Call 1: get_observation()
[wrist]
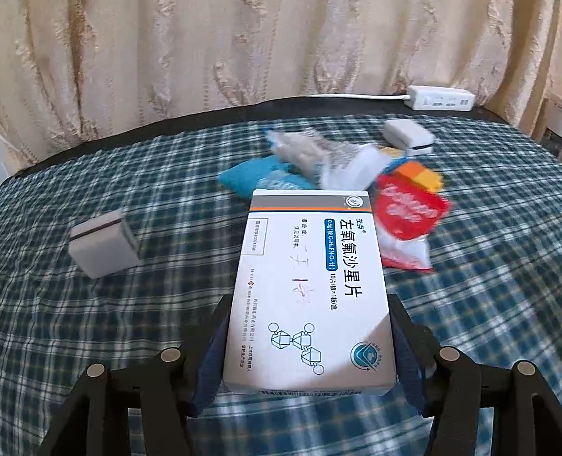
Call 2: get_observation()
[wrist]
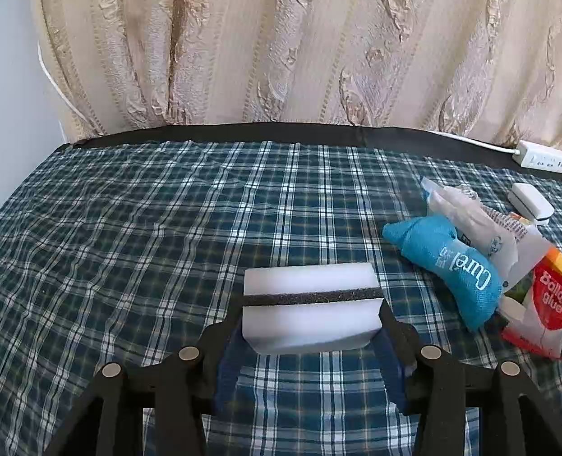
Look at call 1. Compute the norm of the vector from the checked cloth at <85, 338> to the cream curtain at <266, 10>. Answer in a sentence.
It comes to 18.5 inches.
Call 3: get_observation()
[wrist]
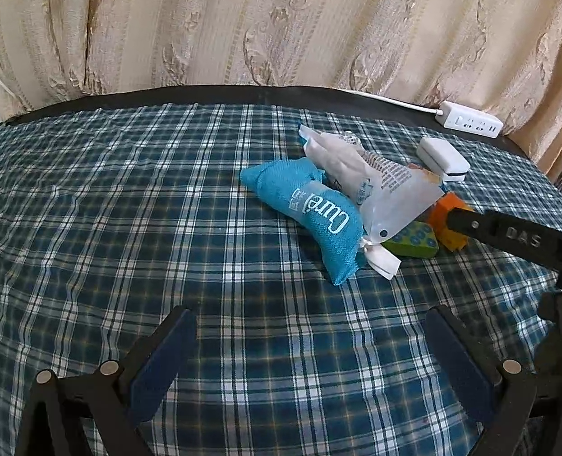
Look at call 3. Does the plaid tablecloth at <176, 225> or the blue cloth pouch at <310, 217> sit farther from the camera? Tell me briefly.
The plaid tablecloth.
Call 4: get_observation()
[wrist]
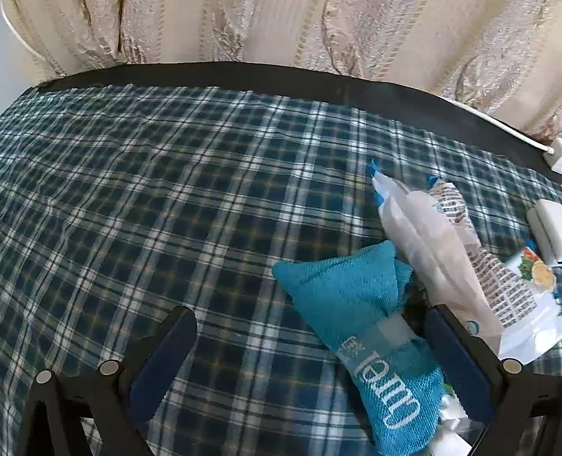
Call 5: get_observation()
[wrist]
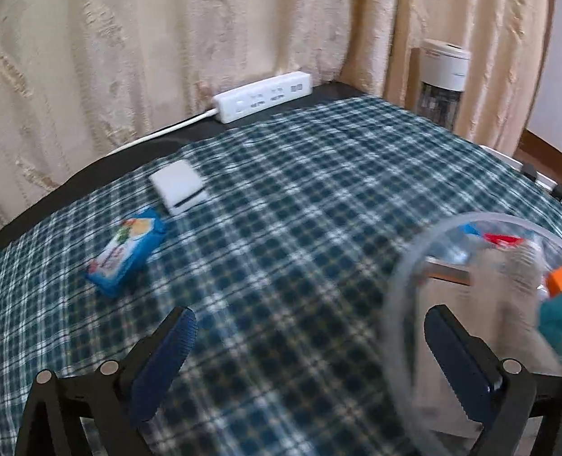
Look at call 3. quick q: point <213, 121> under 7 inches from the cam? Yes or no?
no
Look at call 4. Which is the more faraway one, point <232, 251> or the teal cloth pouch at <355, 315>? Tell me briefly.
point <232, 251>
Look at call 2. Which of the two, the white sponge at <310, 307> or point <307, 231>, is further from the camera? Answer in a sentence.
It would be point <307, 231>.
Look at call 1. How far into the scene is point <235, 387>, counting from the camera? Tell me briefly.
Close to 3.6 inches.
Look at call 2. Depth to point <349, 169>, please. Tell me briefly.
12.7 inches.
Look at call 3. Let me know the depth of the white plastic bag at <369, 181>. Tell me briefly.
Somewhere near 7.3 inches.
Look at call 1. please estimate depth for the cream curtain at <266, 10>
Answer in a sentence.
I'd estimate 13.1 inches.
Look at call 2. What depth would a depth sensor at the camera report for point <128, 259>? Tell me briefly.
Maybe 8.7 inches.
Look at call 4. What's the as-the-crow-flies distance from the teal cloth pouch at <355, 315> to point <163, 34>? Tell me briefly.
About 14.6 inches.
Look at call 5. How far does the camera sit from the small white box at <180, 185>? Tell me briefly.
Approximately 10.6 inches.
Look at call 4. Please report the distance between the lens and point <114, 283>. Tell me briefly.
Approximately 5.6 inches.
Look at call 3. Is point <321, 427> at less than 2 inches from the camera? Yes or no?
no
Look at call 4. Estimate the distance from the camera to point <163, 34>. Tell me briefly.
Approximately 10.5 inches.
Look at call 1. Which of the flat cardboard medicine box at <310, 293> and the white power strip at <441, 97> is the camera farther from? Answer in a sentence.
The white power strip is the more distant one.
